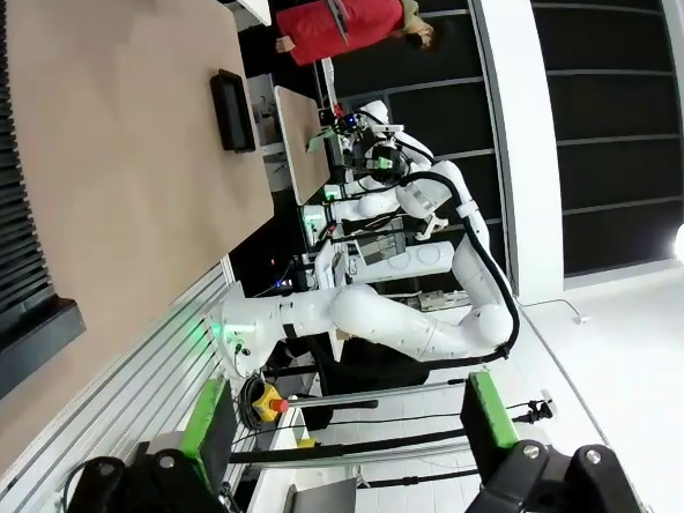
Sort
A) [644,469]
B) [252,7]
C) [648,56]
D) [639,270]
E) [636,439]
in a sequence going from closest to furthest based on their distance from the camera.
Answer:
[252,7] → [644,469] → [636,439] → [648,56] → [639,270]

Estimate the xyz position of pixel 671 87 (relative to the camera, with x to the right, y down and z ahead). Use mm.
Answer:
(4344, -2289, 3969)

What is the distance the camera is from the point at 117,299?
1.466ft

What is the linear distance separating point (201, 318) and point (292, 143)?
1.304 meters

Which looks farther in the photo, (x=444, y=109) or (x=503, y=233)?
(x=503, y=233)

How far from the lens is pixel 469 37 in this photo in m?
4.190

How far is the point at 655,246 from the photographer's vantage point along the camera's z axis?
4.685m

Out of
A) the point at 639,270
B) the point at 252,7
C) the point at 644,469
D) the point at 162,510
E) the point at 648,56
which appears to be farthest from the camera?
the point at 639,270

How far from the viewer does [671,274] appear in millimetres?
4467

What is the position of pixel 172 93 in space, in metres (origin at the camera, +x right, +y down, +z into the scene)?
(-0.291, -0.281, 0.642)

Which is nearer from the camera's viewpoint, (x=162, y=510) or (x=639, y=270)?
(x=162, y=510)

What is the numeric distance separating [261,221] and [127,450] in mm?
627

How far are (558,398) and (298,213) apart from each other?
275.5 centimetres

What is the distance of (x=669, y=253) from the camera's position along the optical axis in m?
4.694

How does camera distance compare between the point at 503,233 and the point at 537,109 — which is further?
the point at 503,233

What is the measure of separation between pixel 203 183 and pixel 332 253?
1734 mm

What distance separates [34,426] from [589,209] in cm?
557.9

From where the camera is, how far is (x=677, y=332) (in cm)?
335.0

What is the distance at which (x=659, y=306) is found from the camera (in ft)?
12.726

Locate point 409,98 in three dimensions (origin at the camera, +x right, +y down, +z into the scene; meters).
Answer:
(0.759, -1.795, 4.491)

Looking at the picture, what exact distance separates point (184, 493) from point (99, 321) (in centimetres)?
39.2

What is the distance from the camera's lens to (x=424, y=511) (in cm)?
239.6

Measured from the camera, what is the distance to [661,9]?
362.5 centimetres
